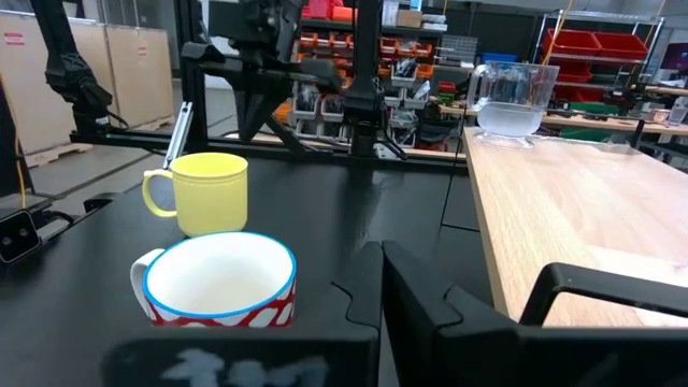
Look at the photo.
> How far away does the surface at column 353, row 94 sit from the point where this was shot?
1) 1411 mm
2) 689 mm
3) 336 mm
2
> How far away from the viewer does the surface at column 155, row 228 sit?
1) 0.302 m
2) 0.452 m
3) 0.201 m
2
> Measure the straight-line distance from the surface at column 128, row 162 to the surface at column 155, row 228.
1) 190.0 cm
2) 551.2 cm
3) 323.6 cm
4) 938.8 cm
3
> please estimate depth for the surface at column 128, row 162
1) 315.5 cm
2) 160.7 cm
1
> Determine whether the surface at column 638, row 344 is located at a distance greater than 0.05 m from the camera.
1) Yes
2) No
2
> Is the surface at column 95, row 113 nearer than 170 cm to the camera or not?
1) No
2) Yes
2
